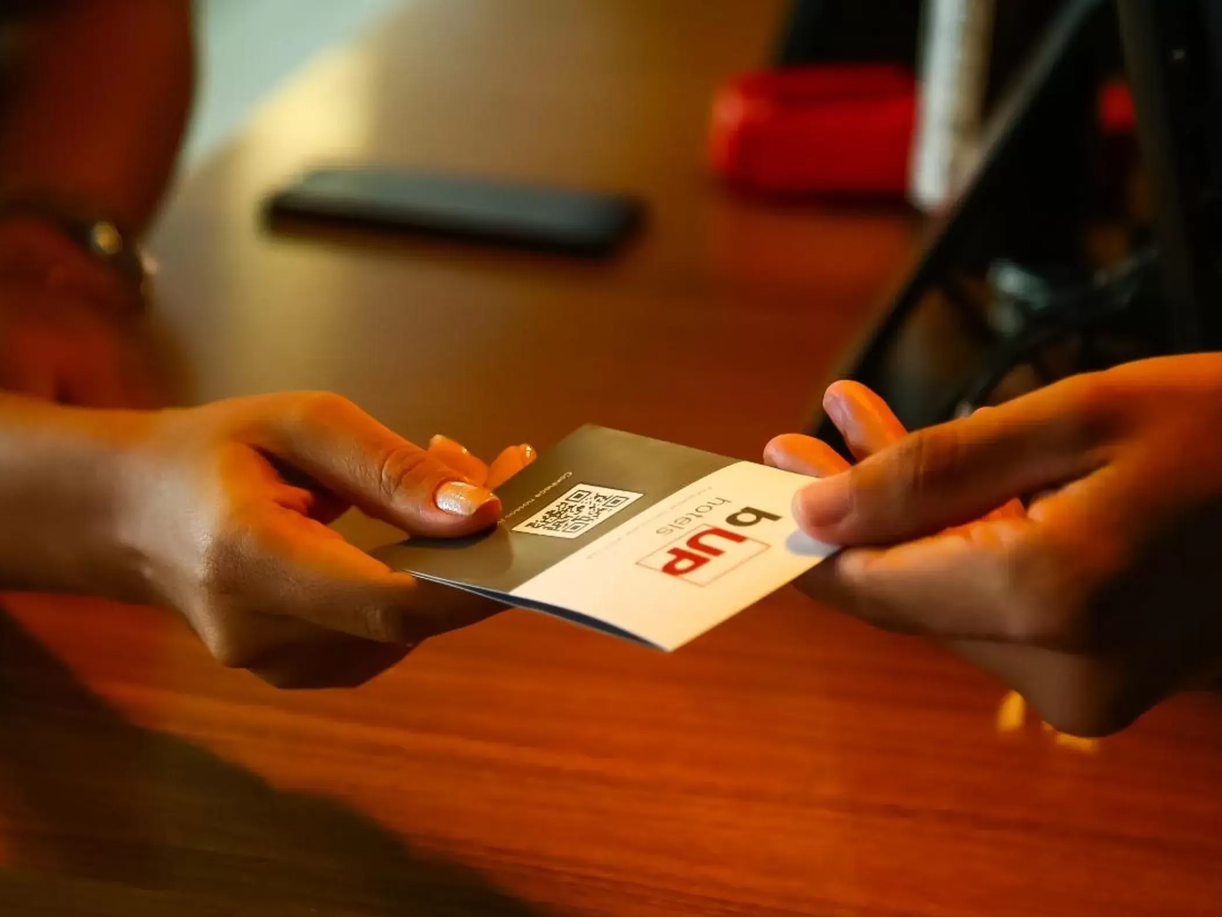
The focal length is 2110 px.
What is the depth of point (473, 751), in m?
0.602
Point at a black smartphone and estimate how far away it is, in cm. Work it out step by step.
Pixel: (462, 207)
Edge pixels: (275, 194), (639, 224)
Size in the image = sqrt((639 - 275)**2 + (224 - 194)**2) = 365 px
Actual size ~ 16.7 cm
Distance from the camera = focal length * actual size / size in the image = 2110 * 16.7 / 365 = 96.5 cm
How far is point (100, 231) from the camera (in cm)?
80.0
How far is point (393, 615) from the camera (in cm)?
52.1
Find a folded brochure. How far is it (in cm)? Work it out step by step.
Pixel: (628, 539)
Edge pixels: (378, 552), (828, 545)
Size in the image = sqrt((828 - 378)**2 + (552 - 545)**2) = 450 px
Actual size ~ 10.9 cm
Distance from the camera = focal length * actual size / size in the image = 2110 * 10.9 / 450 = 51.1 cm
